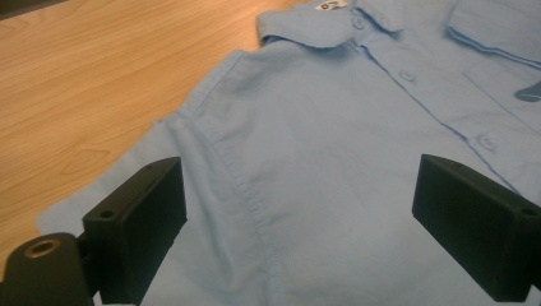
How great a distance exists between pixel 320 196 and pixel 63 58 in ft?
0.785

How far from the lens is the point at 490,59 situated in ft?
0.795

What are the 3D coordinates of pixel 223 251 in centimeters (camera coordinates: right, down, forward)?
(-2.7, 5.8, 16.0)

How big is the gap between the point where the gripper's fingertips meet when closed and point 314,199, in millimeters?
71

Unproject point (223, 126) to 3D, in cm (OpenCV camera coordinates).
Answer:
(-3.3, -1.9, 20.1)

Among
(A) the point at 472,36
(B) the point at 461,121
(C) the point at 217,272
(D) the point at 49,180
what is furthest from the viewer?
(A) the point at 472,36

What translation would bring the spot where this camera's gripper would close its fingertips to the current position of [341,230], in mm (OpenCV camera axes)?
(33, 41, 55)

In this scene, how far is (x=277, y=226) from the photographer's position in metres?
0.168

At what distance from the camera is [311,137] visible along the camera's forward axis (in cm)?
19.9

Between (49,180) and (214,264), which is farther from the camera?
(49,180)

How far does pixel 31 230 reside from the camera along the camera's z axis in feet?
0.535

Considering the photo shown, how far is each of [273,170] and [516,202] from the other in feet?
0.436

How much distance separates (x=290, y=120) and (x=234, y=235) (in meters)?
0.091

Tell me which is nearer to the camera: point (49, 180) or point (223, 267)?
point (223, 267)

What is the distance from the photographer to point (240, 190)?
0.585 feet

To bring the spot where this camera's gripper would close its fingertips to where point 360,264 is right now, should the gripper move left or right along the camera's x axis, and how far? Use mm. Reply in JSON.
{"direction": "right", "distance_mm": 42}

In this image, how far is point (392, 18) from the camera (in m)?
0.265

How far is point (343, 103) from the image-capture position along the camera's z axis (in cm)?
21.4

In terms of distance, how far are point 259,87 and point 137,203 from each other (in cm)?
16.6

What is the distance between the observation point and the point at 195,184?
180 mm

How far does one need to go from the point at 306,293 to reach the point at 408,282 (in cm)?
5.8

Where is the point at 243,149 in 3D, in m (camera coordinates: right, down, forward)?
(-0.019, -0.002, 0.193)

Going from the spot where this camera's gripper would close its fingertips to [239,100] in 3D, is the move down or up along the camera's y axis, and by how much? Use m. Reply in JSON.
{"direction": "up", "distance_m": 0.047}

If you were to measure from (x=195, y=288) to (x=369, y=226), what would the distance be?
0.107 metres

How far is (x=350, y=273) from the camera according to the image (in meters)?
0.156

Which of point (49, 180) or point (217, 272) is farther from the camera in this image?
point (49, 180)

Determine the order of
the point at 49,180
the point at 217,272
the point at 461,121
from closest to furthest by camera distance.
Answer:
the point at 217,272
the point at 49,180
the point at 461,121
